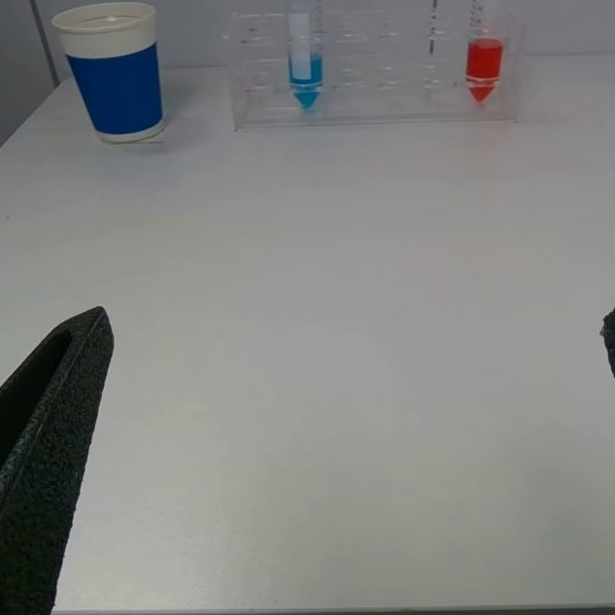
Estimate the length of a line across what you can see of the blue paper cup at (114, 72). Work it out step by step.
Physical size ≈ 6.5 cm
Opposite edges: (73, 75), (158, 69)
Size in the image = √((158 − 73)² + (75 − 69)²) = 85 px
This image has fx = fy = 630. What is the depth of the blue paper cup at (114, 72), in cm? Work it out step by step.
Distance from the camera = focal length × physical size / size in the image = 630 × 6.5 / 85 = 48.2 cm
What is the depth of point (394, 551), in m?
0.233
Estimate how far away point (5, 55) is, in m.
0.691
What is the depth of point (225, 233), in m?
0.400
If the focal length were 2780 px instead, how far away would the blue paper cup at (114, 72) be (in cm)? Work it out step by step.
Distance from the camera = focal length × physical size / size in the image = 2780 × 6.5 / 85 = 212.6 cm
